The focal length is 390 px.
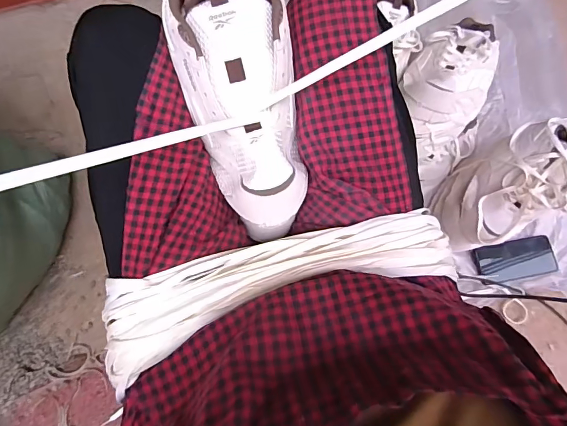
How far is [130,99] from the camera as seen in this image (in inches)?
13.52

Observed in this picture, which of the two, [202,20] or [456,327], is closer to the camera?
[456,327]

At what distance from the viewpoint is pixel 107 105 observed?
35.0cm

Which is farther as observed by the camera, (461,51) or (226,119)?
(461,51)

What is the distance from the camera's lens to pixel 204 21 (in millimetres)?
334

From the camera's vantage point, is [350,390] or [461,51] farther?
[461,51]

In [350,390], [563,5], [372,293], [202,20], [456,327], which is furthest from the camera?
[563,5]

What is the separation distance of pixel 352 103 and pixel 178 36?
163 mm

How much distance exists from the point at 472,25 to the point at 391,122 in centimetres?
50.5

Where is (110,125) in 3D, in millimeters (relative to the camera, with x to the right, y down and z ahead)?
(-154, -78, 345)

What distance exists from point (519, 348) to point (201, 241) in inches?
10.42

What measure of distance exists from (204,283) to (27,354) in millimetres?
579

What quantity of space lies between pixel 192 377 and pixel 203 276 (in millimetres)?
91

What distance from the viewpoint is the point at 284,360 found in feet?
0.87

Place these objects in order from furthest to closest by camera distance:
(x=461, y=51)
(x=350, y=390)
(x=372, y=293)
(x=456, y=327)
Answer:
1. (x=461, y=51)
2. (x=372, y=293)
3. (x=456, y=327)
4. (x=350, y=390)

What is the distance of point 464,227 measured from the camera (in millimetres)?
669

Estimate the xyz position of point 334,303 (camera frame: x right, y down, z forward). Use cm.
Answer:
(3.8, 6.8, 29.2)

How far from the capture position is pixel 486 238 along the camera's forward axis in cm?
65.2

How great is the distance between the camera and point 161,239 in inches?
13.84

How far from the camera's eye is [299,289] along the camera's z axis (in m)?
0.30

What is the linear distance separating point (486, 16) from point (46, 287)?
1.05 meters

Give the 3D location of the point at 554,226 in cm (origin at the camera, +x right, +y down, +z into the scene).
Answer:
(53.9, 2.7, 77.1)

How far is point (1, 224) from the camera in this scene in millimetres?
572
